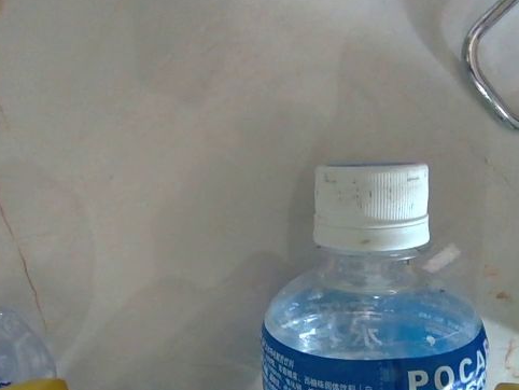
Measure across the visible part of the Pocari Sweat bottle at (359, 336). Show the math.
Physical size ≈ 5.9 cm
Edges: (262, 336), (486, 336)
Apparent size = 486 - 262 = 224 px
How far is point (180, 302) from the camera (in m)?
0.155
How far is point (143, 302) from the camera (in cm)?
15.5
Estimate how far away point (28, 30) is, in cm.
13.4
